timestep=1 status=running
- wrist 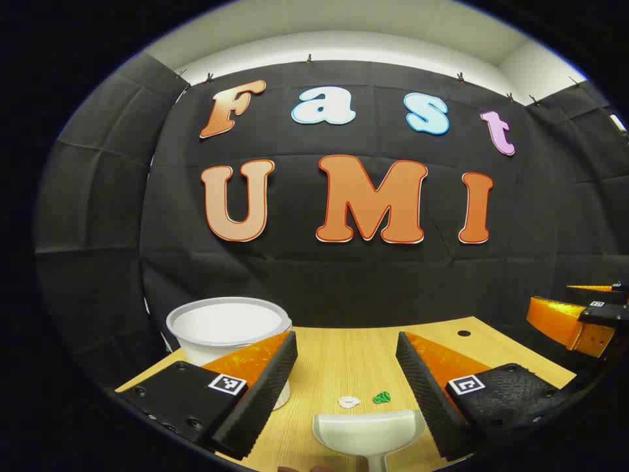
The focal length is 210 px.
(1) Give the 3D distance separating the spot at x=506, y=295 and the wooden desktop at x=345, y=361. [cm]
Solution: 78.8 cm
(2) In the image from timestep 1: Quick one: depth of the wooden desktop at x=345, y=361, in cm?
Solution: 50.4 cm
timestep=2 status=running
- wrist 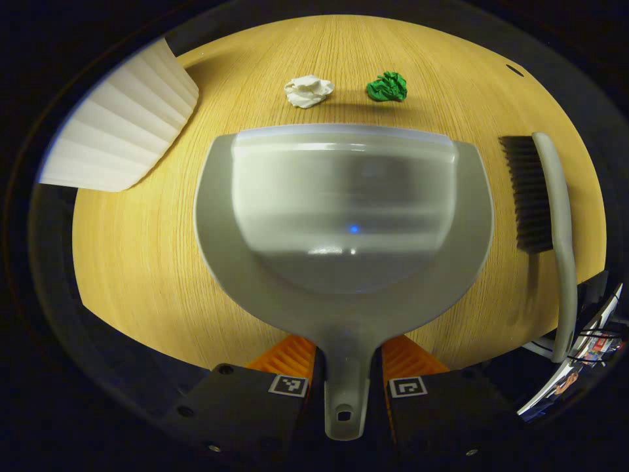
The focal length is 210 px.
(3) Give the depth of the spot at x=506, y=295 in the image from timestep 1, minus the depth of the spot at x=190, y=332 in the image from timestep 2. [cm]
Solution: 40.5 cm
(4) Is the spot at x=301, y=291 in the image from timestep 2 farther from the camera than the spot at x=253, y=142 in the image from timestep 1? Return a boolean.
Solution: False
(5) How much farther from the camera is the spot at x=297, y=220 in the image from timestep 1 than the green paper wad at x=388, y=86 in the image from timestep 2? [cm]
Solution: 53.8 cm
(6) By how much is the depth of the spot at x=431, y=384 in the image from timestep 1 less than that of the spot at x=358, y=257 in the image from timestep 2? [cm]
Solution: 10.3 cm
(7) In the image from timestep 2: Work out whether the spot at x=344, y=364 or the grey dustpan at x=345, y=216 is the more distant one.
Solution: The grey dustpan at x=345, y=216
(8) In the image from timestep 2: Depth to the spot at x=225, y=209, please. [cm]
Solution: 15.9 cm
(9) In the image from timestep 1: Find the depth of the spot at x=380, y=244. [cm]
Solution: 68.6 cm
